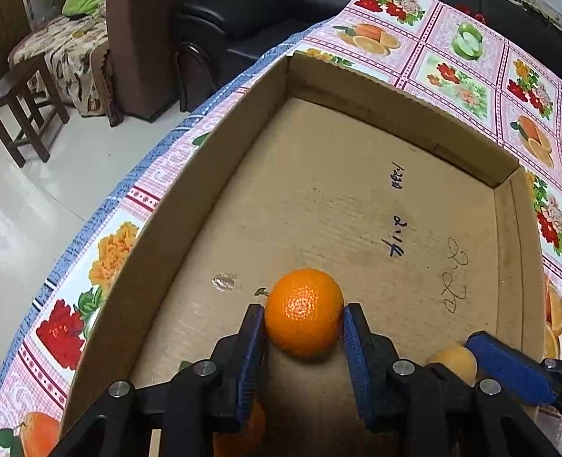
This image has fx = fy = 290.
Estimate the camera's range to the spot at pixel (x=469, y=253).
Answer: 6.5 in
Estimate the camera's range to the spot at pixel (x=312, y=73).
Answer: 7.5 in
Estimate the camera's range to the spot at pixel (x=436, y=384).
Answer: 2.5 in
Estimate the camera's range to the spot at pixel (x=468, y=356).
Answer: 4.3 in
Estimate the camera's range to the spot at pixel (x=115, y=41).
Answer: 34.3 in
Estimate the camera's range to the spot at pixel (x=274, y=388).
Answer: 4.7 in
